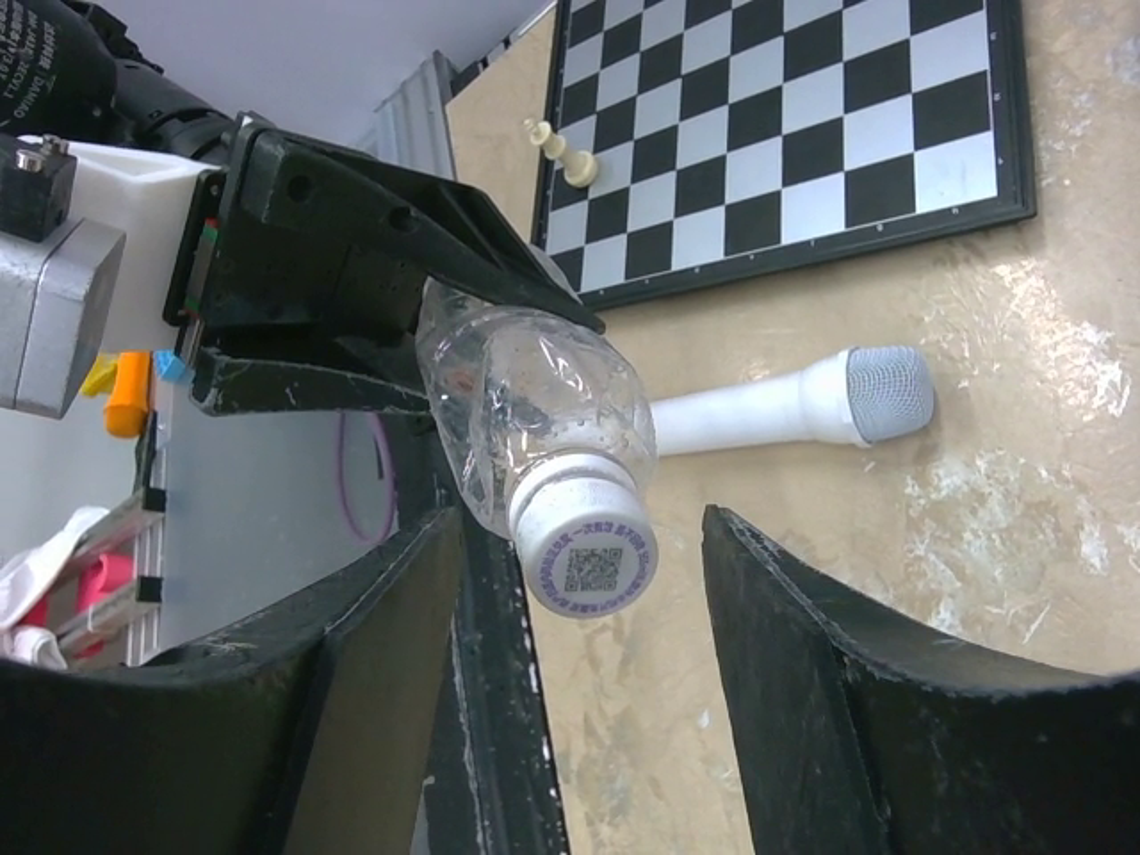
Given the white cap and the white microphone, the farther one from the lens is the white microphone.
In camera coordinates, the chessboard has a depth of 41 centimetres.
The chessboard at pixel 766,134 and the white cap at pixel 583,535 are 35 centimetres apart.
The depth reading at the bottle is 18 centimetres.
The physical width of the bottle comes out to 6 centimetres.
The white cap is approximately 3 centimetres in width.
